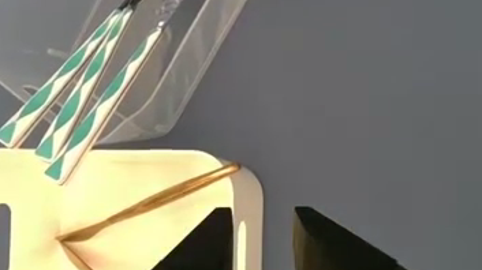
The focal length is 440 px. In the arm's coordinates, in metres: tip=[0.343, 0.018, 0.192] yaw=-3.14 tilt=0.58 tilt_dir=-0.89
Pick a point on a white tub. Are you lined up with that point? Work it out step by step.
White tub: pixel (26, 225)
Going straight down, the gripper lands at: (351, 203)
Offset right in the image ≈ -0.239 m
Offset up in the image ≈ -0.020 m
Image right, in the arm's axes = (cos(yaw), sin(yaw)) = (cos(-3.14), sin(-3.14)) = (-1.000, -0.002)
Image up, in the arm's axes = (-sin(yaw), cos(yaw)) = (0.002, -1.000)
Move = offset right × image right + offset up × image up = -0.239 × (-1.000, -0.002) + (-0.020) × (0.002, -1.000) = (0.239, 0.020) m
Goal = tip + move = (0.343, 0.018) + (0.239, 0.020) = (0.582, 0.038) m
Distance to move = √(0.239² + 0.020²) = 0.240 m
Lined up (within 0.02 m)? 0.240 ≥ 0.02, so no
